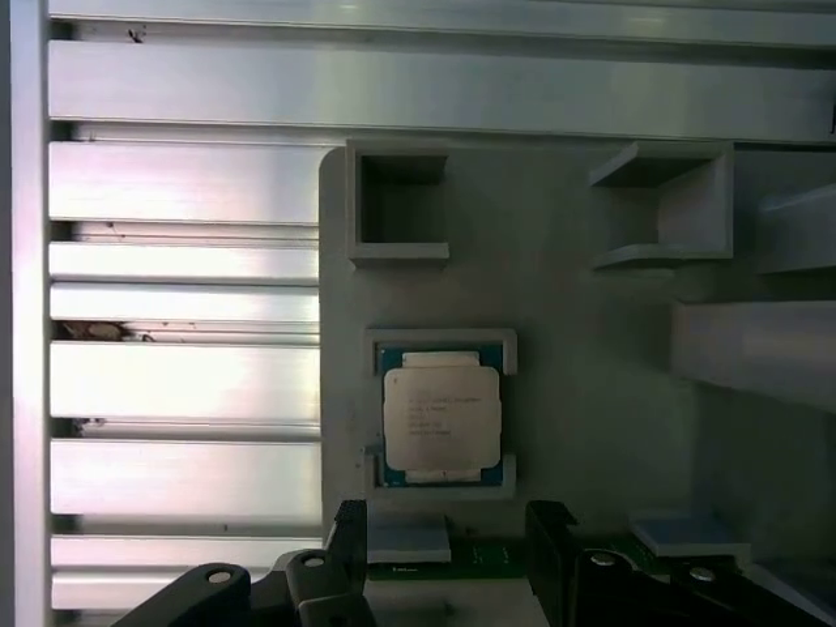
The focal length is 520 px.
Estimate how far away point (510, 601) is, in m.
0.210
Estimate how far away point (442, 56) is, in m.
0.207
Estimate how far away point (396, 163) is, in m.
0.176
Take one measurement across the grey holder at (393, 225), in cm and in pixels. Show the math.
Physical span ≈ 3.8 cm
Edges: (397, 145), (397, 264)
Apparent span = 264 - 145 = 119 px
